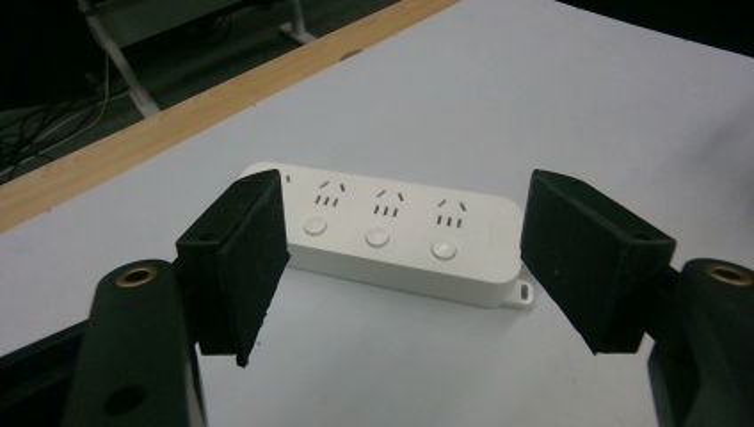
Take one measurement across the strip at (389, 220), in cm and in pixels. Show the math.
True size: about 7.3 cm
Endpoints: (379, 285), (395, 182)
Size in the image = sqrt((395 - 379)^2 + (285 - 182)^2) = 104 px
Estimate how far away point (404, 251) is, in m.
0.237
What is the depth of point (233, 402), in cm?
21.7
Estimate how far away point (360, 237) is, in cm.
24.6
